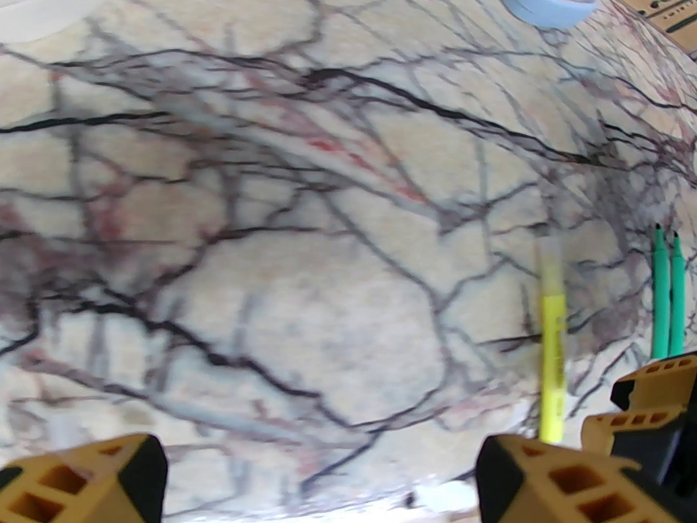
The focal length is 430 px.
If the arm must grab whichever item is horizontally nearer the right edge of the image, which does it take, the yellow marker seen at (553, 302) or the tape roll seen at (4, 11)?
the yellow marker
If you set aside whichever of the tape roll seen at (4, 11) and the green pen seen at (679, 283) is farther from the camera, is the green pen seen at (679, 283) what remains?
no
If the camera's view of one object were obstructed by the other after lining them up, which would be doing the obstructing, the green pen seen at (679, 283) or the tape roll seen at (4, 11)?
the tape roll
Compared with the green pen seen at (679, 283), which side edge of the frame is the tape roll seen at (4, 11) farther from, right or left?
right
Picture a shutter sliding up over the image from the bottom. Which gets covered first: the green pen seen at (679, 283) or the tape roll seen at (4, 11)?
the green pen
